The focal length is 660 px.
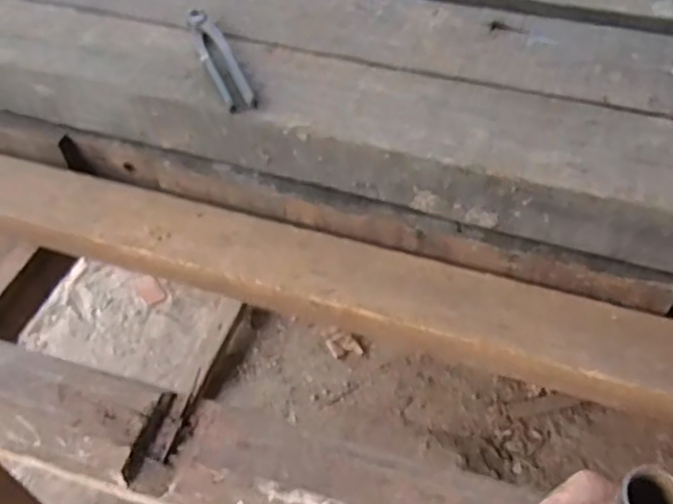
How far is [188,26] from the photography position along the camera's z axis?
85.7cm

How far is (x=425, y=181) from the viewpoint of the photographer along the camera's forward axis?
2.326 feet

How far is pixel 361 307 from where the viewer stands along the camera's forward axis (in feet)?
2.378

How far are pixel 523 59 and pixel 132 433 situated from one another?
0.603m

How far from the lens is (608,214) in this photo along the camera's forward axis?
0.650 metres

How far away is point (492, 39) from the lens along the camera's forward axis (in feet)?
2.708

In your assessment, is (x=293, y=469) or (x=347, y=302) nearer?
(x=293, y=469)

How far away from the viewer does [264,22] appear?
87.0 centimetres

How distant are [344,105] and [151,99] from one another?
234 mm

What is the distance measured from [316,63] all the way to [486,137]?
0.242 m

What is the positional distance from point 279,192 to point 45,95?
0.339 metres

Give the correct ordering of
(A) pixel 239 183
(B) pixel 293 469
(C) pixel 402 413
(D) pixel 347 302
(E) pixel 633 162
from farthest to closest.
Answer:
(C) pixel 402 413, (A) pixel 239 183, (D) pixel 347 302, (E) pixel 633 162, (B) pixel 293 469

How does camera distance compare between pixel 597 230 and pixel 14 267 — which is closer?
pixel 597 230

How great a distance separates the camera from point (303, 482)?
59.3 cm

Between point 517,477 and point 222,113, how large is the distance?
1026mm

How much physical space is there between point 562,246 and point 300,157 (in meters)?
0.305

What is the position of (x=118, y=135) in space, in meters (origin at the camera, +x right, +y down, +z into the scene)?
(-0.281, -0.150, 0.849)

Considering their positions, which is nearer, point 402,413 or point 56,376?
point 56,376

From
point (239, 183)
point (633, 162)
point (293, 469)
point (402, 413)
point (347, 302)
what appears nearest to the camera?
point (293, 469)

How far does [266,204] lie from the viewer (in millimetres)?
812

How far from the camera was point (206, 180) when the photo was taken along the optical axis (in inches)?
32.22

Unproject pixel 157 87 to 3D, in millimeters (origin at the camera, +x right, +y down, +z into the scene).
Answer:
(-215, -197, 790)

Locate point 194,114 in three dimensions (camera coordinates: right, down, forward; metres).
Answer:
(-0.168, -0.163, 0.781)
